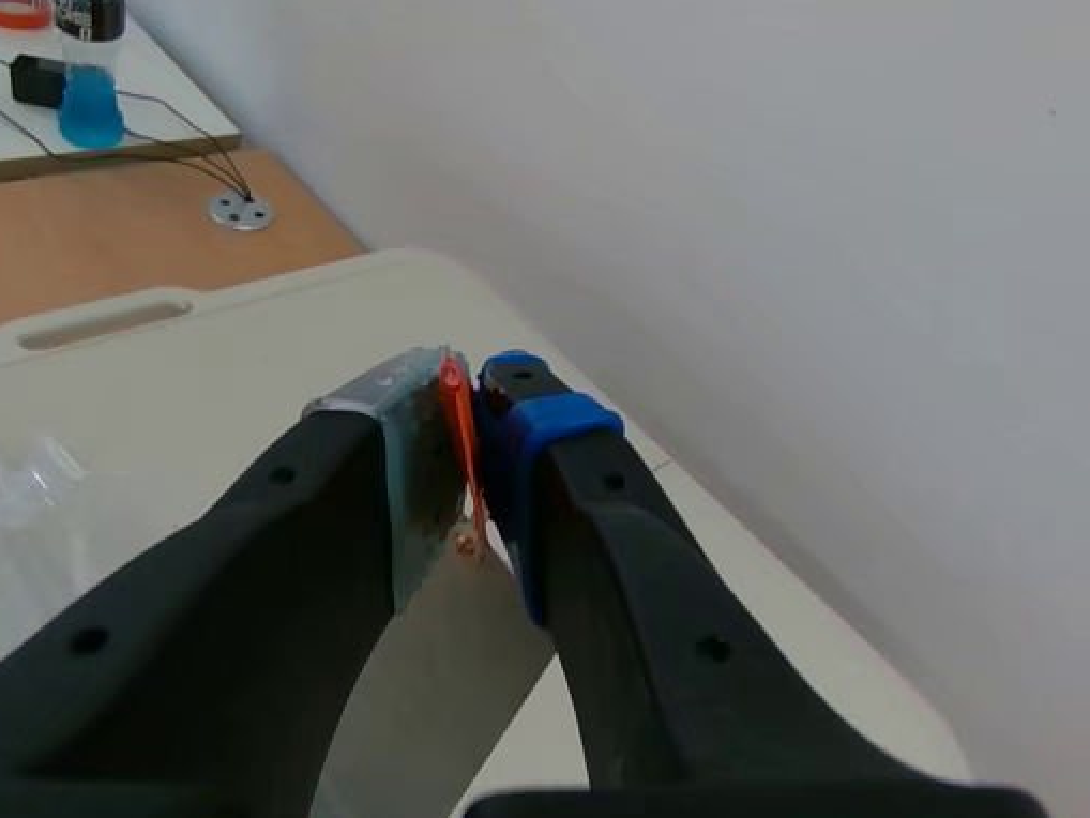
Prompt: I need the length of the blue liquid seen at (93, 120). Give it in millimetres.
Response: 92 mm

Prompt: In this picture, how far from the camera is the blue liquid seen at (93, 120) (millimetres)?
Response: 970 mm

